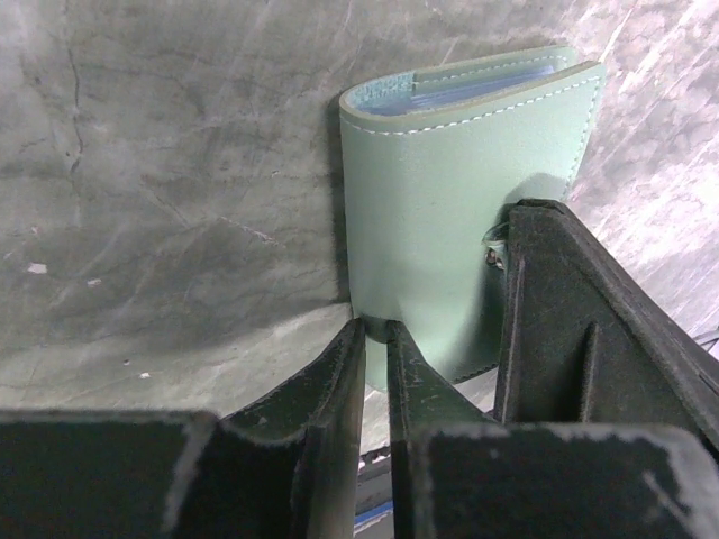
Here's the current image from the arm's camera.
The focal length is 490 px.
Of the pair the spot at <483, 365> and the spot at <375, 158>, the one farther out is the spot at <483, 365>.
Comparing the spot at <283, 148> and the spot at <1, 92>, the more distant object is the spot at <283, 148>.
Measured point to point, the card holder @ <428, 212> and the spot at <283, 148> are 3.8 centimetres apart.
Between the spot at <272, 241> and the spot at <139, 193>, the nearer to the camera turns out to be the spot at <139, 193>.
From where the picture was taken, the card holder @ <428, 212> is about 12.1 centimetres away.
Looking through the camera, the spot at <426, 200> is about 11.8 centimetres away.
